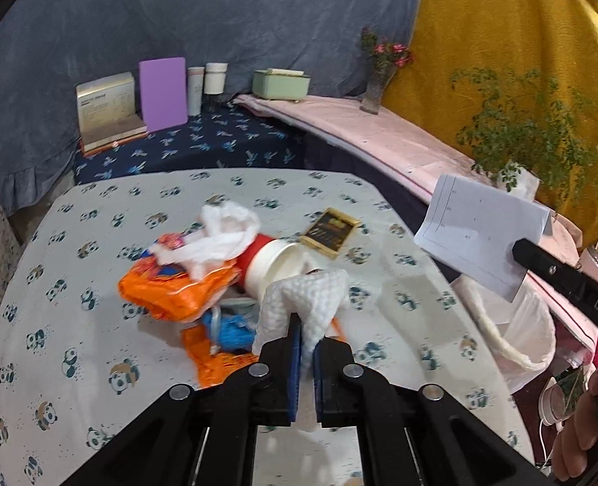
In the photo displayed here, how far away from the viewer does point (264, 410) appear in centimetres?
6.0

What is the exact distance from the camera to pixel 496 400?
0.20 m

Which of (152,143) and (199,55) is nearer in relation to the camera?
(152,143)

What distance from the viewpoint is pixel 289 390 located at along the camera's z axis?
0.07 m

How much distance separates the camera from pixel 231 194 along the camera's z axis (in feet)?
1.34

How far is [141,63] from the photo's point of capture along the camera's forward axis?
20.23 inches

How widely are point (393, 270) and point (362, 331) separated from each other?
0.12 m

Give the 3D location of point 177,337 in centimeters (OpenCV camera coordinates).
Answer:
(-11.8, 9.0, 21.7)

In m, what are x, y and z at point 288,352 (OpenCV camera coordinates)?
(-0.004, 0.037, 0.082)

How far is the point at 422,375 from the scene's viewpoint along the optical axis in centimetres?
22.6

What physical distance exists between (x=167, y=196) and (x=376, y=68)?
107.9 cm

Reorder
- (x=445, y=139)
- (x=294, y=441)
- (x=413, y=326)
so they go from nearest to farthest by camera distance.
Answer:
(x=294, y=441)
(x=413, y=326)
(x=445, y=139)

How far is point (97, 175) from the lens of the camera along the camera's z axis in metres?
0.44

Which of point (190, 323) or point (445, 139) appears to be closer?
point (190, 323)

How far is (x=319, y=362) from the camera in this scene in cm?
8.0

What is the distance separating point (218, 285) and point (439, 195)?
8.31 inches

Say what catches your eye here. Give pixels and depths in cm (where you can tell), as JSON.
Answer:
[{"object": "nubby white knitted rag", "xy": [306, 304], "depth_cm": 10.7}, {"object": "panda-print table", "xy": [76, 316]}]

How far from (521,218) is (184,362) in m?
0.31
